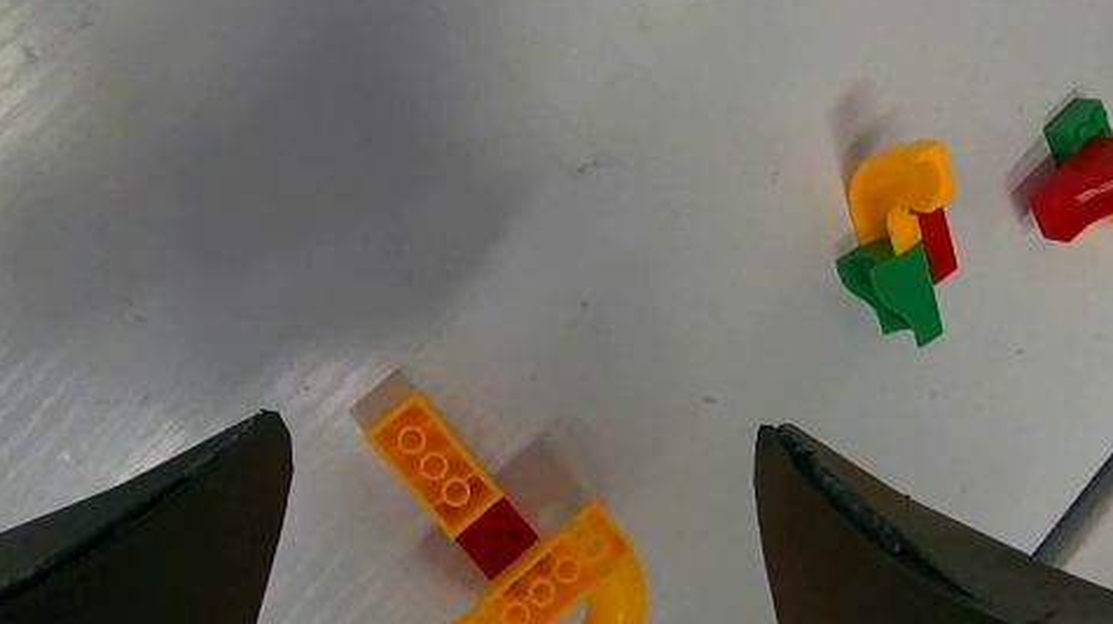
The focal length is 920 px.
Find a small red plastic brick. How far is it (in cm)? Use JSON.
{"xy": [499, 536], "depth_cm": 22.5}
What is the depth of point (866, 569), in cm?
9.9
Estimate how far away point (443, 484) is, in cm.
21.9
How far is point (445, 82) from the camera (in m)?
0.205
